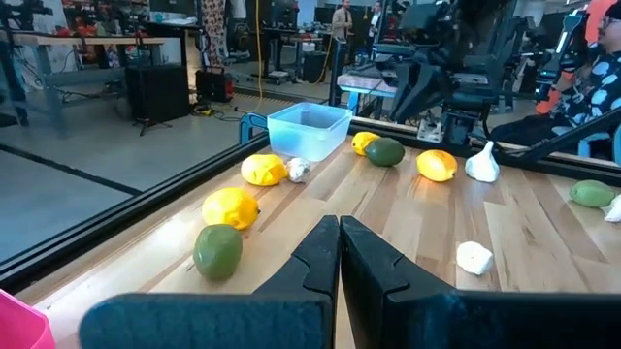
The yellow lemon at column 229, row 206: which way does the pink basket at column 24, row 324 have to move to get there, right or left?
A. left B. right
B.
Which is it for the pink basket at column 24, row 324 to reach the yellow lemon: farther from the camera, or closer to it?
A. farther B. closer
A.
